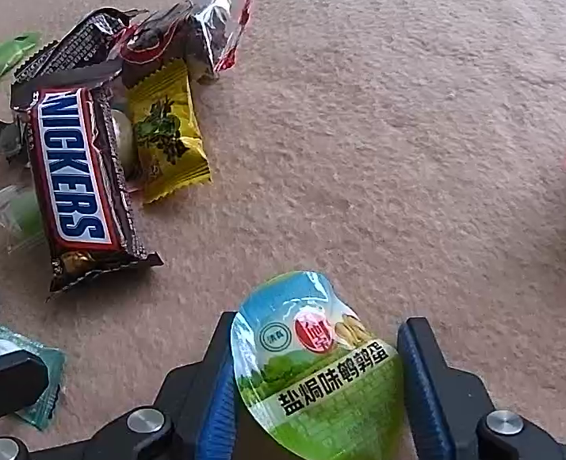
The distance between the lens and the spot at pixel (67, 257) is 13 cm.
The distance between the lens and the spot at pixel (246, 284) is 14 cm.
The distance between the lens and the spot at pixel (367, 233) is 14 cm.
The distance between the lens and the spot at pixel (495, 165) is 15 cm.
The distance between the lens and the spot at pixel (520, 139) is 15 cm.
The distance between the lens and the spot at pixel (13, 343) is 13 cm.
